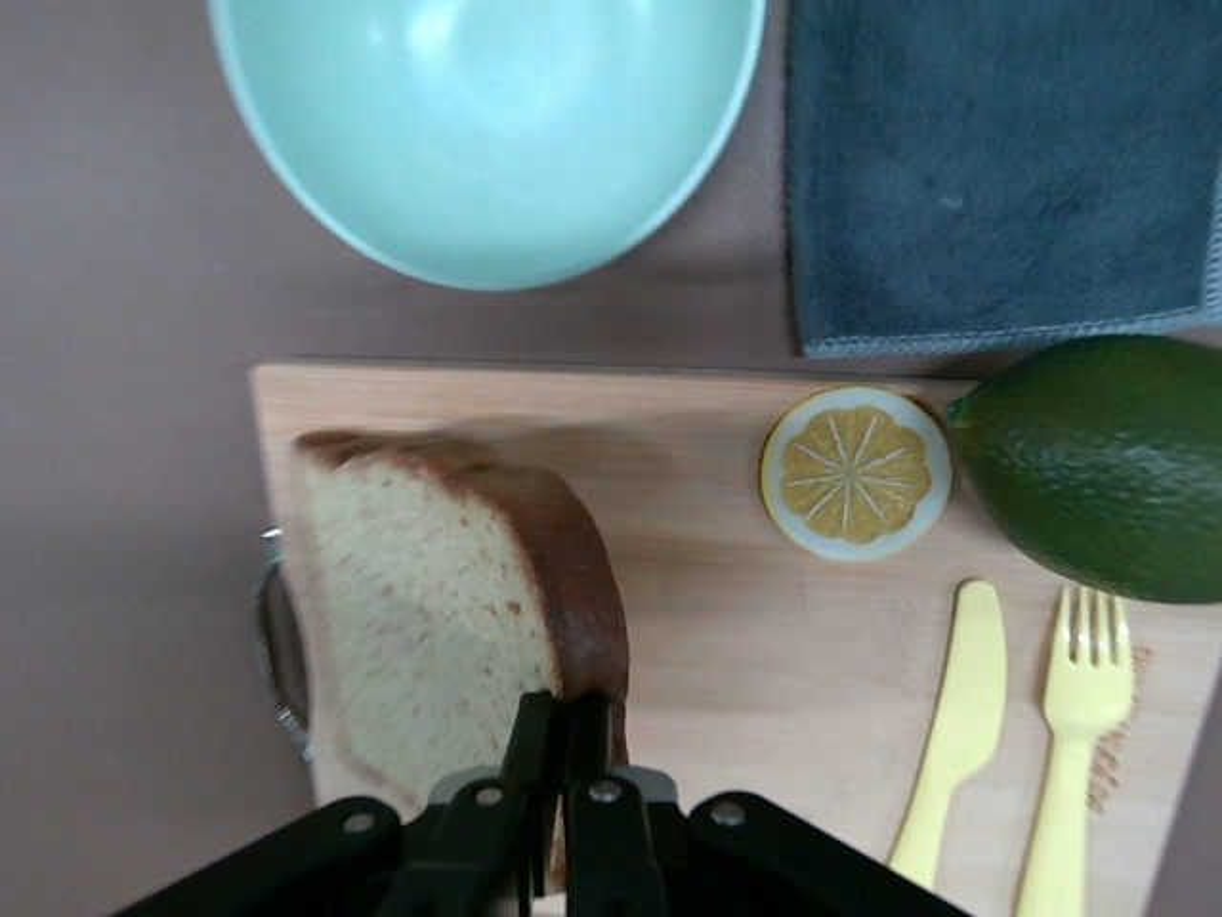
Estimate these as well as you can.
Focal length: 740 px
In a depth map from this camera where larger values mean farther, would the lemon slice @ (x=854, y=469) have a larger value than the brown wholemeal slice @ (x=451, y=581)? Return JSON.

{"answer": "yes"}

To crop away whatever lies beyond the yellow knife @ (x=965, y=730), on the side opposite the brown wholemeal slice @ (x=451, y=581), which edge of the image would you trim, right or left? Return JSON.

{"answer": "right"}

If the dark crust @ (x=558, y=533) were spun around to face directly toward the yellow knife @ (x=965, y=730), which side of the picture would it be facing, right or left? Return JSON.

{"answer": "right"}

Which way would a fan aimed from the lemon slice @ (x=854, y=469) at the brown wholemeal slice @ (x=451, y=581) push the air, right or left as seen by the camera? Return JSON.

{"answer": "left"}

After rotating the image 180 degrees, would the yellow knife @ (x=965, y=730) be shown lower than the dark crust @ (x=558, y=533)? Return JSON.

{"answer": "no"}

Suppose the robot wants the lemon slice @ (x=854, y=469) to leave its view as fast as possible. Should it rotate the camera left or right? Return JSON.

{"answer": "left"}

